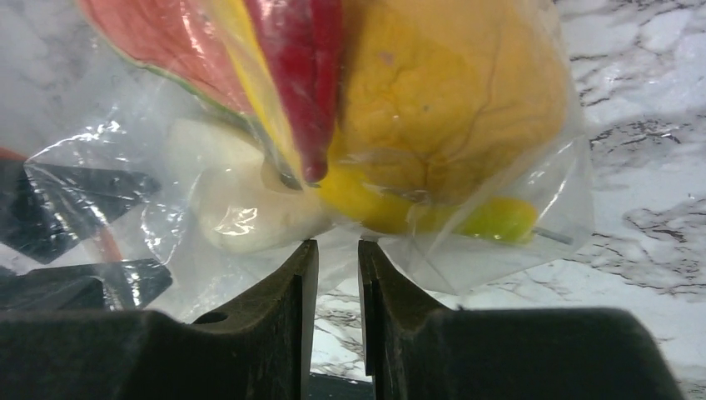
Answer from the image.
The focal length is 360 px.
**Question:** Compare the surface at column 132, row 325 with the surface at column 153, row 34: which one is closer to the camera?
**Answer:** It looks like the surface at column 132, row 325 is nearer.

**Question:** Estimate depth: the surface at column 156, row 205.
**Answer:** 19.7 cm from the camera.

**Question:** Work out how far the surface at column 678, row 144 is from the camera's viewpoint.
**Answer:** 10.9 cm, roughly.

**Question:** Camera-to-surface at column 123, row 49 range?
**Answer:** Looks like 12.3 cm.

